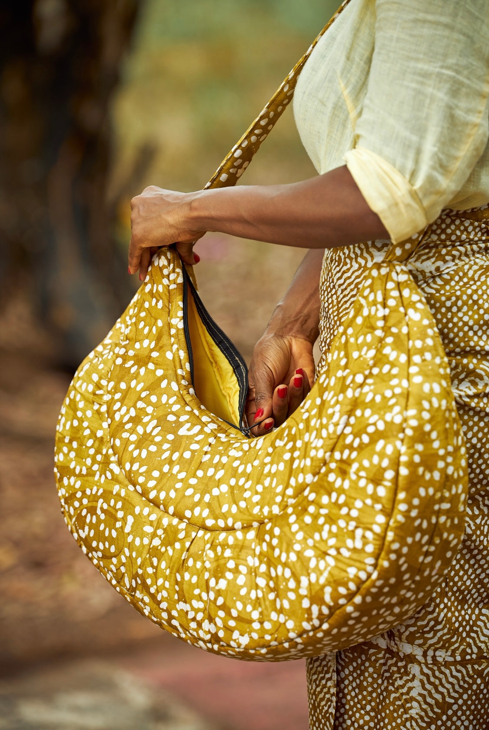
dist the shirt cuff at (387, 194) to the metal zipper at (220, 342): 17.1 inches.
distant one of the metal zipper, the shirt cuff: The metal zipper.
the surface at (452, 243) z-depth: 44.9 inches.
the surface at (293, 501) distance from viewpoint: 42.6 inches.
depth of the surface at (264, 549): 43.1 inches.
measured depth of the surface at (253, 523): 43.7 inches.
